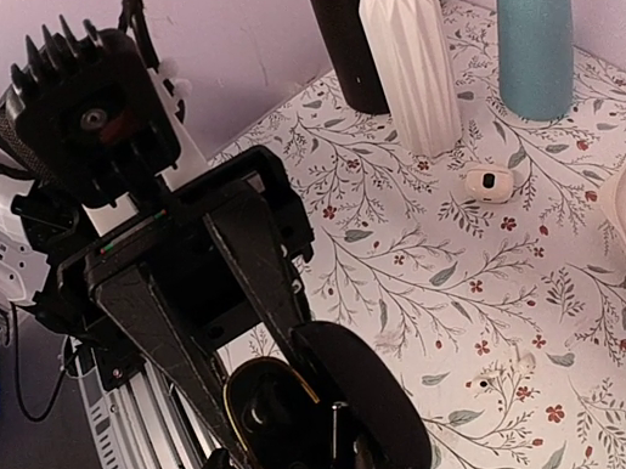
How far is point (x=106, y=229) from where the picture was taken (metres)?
0.15 m.
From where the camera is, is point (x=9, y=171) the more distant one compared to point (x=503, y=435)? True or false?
False.
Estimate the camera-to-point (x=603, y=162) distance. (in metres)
0.40 m.
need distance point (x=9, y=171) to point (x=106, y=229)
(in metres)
0.15 m.
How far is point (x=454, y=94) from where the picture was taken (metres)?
0.42 m.
